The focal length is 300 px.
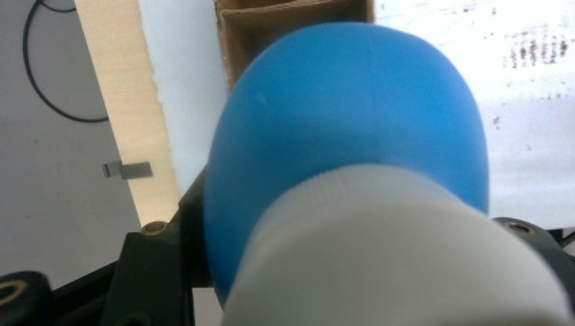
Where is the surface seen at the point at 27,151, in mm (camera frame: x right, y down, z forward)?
(-959, -44, 1077)

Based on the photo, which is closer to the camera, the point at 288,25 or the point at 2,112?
the point at 288,25

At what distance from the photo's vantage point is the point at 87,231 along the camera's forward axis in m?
1.164

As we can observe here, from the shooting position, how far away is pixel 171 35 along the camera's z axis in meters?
0.353

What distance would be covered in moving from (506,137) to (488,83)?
7.5 centimetres

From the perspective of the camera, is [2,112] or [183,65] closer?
[183,65]

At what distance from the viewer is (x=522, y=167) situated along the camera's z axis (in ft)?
1.248

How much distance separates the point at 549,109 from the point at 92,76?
3.917 feet

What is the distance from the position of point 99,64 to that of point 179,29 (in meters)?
0.118

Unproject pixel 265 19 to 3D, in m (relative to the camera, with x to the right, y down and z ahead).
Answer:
(-0.016, -0.099, 0.203)

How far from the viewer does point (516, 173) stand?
15.06 inches

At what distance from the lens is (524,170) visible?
1.250 ft

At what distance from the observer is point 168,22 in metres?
0.349

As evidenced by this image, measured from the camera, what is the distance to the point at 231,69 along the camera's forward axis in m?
0.201

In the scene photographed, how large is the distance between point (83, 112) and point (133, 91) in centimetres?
83.4

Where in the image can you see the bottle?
[346, 116]

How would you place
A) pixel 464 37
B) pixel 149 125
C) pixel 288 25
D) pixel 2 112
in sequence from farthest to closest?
pixel 2 112 → pixel 149 125 → pixel 464 37 → pixel 288 25

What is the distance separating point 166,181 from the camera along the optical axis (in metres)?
0.418
